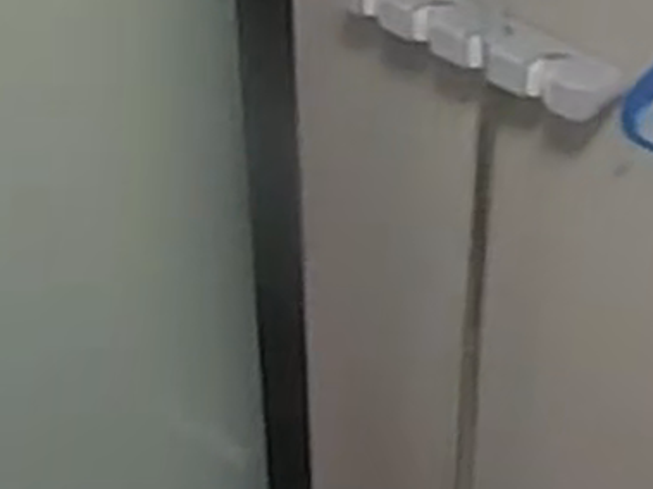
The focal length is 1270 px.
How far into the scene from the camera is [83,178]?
4.297 feet

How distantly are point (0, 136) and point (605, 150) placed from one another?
1.831ft

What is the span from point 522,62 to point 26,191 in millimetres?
496

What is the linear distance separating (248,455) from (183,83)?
514 mm

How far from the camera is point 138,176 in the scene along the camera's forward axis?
1.343 meters

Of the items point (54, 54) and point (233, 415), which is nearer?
point (54, 54)

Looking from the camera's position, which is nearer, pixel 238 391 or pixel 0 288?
pixel 0 288

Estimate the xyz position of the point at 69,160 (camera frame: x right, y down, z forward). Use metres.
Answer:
(-0.252, -0.082, 1.288)

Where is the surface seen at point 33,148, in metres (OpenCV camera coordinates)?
(-0.279, -0.091, 1.254)

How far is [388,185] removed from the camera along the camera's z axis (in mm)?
1379

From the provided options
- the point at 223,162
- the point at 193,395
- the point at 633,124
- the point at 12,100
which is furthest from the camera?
the point at 193,395

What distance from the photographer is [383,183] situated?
1379mm

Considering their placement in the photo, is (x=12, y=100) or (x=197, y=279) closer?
(x=12, y=100)

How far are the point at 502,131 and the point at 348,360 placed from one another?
0.425 metres

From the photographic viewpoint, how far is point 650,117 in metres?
1.053

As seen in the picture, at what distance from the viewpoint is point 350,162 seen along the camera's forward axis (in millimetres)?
1362

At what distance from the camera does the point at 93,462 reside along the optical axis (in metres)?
1.472

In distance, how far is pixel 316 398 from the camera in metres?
1.543

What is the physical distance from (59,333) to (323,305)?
292 mm

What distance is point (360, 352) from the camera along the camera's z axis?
4.911ft

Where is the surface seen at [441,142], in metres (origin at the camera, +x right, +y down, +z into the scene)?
(0.123, -0.109, 1.348)

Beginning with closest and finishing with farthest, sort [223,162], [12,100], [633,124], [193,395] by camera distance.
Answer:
[633,124] < [12,100] < [223,162] < [193,395]
